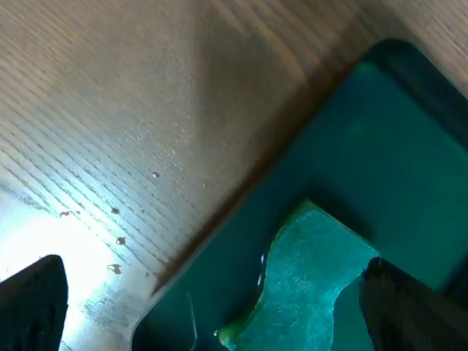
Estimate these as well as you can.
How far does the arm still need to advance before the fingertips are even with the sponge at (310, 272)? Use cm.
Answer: 11.8cm
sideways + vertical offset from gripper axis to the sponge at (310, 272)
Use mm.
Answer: 65mm right, 117mm down
